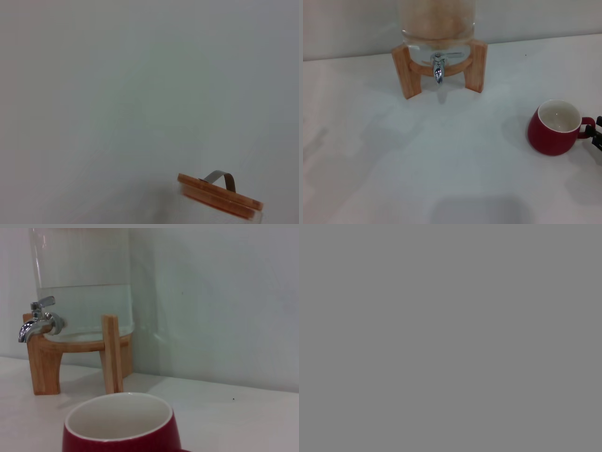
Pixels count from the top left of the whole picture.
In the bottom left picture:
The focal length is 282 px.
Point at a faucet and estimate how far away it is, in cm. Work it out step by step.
Location: (37, 321)
Edge pixels: (33, 302), (41, 332)
Size in the image = sqrt((41 - 33)^2 + (332 - 302)^2) = 31 px
Actual size: about 4.3 cm
Depth = focal length * actual size / size in the image = 282 * 4.3 / 31 = 39.1 cm
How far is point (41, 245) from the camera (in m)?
0.400
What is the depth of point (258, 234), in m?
0.440
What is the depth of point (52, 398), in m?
0.505
